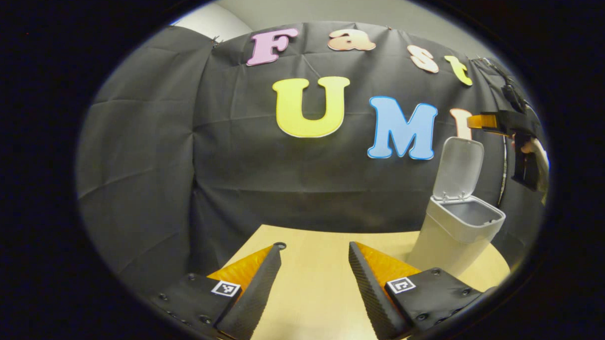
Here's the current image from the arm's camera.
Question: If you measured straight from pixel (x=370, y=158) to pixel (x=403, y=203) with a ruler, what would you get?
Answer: 11 inches

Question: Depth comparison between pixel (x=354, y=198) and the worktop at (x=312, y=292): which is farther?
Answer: pixel (x=354, y=198)

